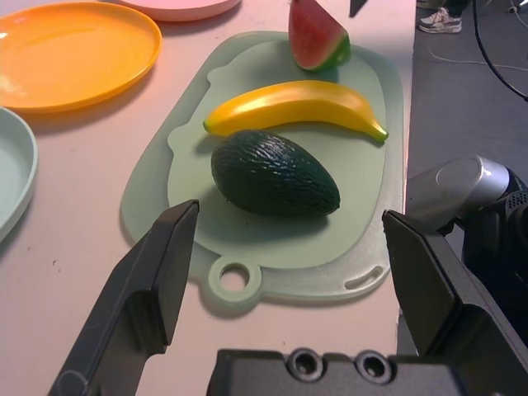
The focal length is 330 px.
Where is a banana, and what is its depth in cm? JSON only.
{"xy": [303, 101], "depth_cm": 28.6}
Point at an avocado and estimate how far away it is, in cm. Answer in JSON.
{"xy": [265, 173], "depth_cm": 20.5}
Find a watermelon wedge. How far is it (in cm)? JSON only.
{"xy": [319, 41], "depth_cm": 31.6}
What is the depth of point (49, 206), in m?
0.248
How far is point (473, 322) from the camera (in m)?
0.076
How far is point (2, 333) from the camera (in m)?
0.194
